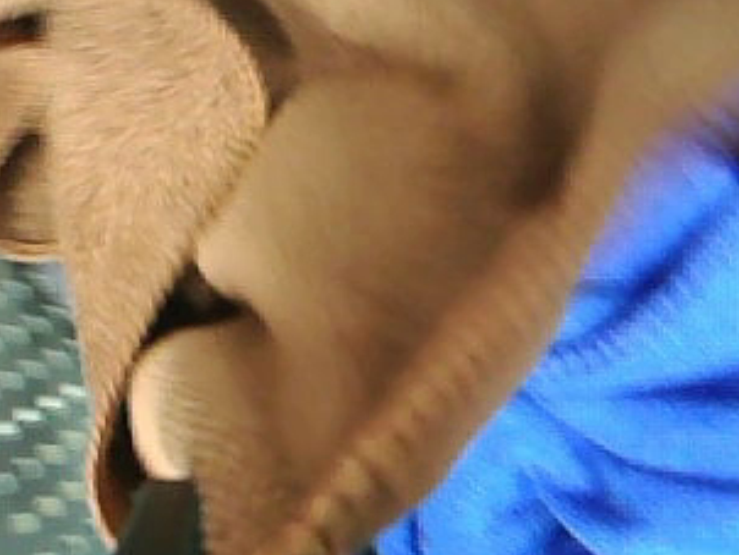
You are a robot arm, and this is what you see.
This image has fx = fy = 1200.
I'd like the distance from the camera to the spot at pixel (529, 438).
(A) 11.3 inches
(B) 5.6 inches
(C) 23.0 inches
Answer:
(A)
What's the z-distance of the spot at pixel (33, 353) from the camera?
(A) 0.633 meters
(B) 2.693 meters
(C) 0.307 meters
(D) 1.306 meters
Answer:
(C)
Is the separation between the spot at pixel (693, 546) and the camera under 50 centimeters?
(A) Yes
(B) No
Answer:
(A)
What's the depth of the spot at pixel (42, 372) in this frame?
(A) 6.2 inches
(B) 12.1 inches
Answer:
(B)
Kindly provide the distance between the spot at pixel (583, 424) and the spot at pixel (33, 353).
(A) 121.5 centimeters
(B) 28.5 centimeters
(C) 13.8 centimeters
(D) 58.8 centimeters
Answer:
(C)
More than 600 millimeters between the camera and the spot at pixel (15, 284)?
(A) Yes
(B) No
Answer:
(B)
